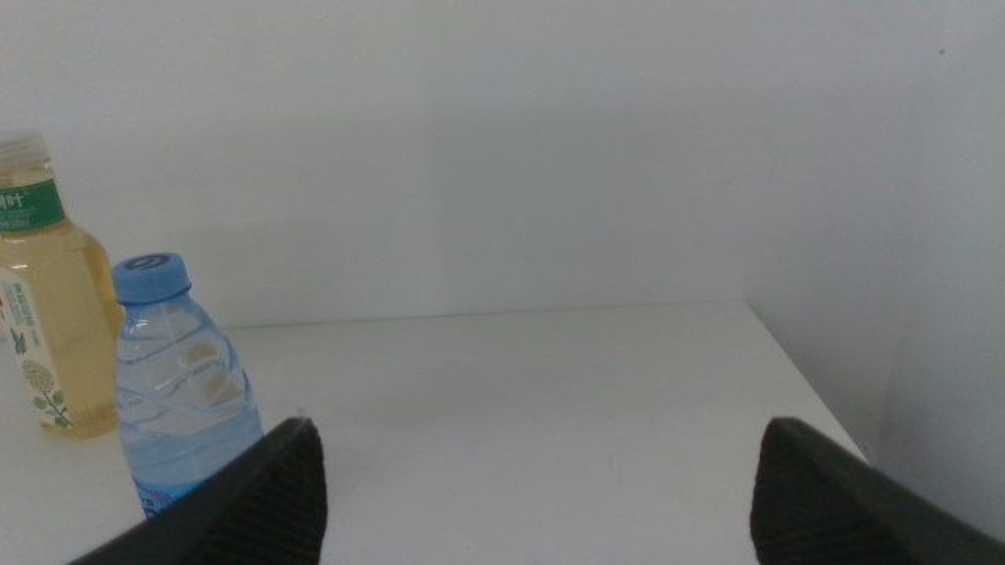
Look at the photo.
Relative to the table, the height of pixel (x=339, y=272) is 5.0 cm.
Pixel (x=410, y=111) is 18.8 cm above the table.
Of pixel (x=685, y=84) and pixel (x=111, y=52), pixel (x=111, y=52) is higher.
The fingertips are 19.0 cm off the table.
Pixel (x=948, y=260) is 5.1 cm above the table.
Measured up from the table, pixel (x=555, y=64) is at 21.8 cm.
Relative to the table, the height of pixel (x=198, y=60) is 23.8 cm.
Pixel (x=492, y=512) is 0.0 cm above the table.
